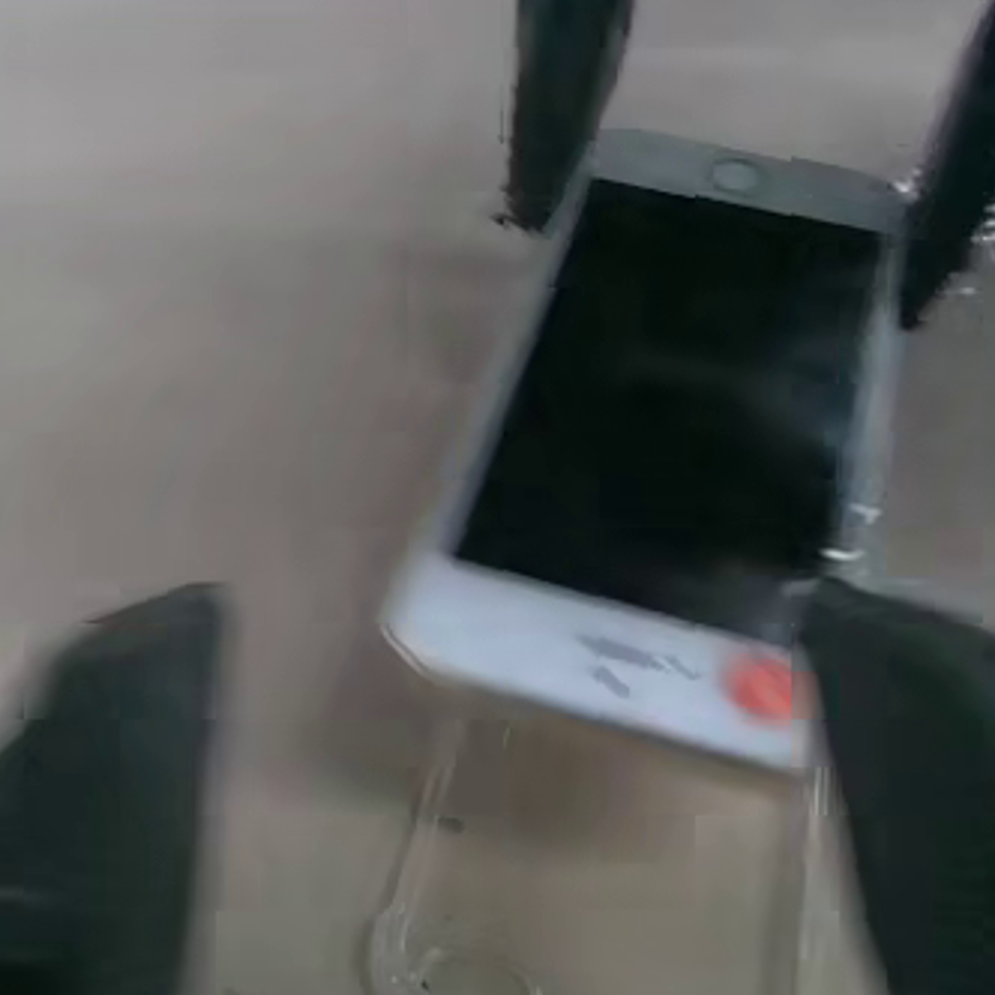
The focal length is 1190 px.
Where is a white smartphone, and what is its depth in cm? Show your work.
Position in the image: (669, 463)
Endpoints: (488, 390), (870, 484)
Apparent span = sqrt((870 - 488)^2 + (484 - 390)^2) = 393 px
Physical span: about 5.6 cm
Depth = focal length * physical span / apparent span = 1190 * 5.6 / 393 = 17.0 cm
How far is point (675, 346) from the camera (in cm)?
18.1
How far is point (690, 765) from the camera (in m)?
0.14
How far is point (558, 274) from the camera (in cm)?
18.9
